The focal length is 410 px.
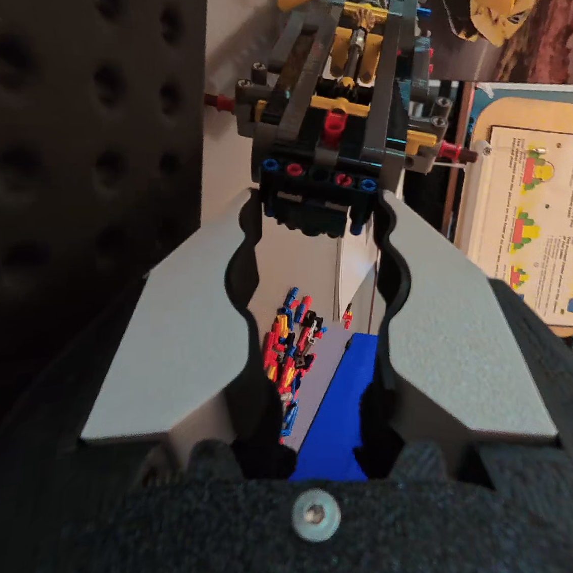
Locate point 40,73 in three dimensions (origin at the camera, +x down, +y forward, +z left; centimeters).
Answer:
(-4.8, 8.9, 5.4)

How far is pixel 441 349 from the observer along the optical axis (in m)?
0.075

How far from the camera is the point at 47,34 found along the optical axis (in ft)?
0.289

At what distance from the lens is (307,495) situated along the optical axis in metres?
0.056

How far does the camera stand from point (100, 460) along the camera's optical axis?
66 mm

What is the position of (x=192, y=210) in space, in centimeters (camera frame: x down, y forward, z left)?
(-3.0, 15.0, 3.4)

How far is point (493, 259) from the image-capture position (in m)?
0.569

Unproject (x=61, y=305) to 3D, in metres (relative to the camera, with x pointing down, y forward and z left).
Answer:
(0.003, 0.111, 0.056)

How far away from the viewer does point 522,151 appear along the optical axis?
0.518 m

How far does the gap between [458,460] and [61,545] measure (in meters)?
0.055

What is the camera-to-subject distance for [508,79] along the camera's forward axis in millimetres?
461

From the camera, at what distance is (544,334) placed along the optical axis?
3.01 inches

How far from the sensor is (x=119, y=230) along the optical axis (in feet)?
0.399
